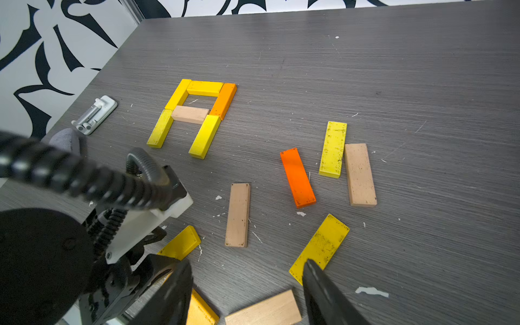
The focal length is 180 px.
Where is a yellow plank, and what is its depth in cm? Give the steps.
Location: (201, 145)
Edge pixels: (195, 157), (214, 115)
Size in pixels = sqrt((214 - 195)**2 + (157 - 115)**2) = 46 px
Actual size ~ 8.9 cm
Distance from the camera = focal length * actual size / size in pixels = 180 * 8.9 / 46 = 34.8 cm
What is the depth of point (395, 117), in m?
0.29
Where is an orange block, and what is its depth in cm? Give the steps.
Location: (304, 197)
Edge pixels: (288, 150), (307, 205)
Size in pixels = sqrt((307 - 288)**2 + (205 - 150)**2) = 58 px
Actual size ~ 8.6 cm
Distance from the camera = focal length * actual size / size in pixels = 180 * 8.6 / 58 = 26.7 cm
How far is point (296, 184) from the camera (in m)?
0.27
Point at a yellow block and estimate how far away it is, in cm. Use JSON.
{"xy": [324, 244], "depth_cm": 22.9}
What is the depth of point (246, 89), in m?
0.40
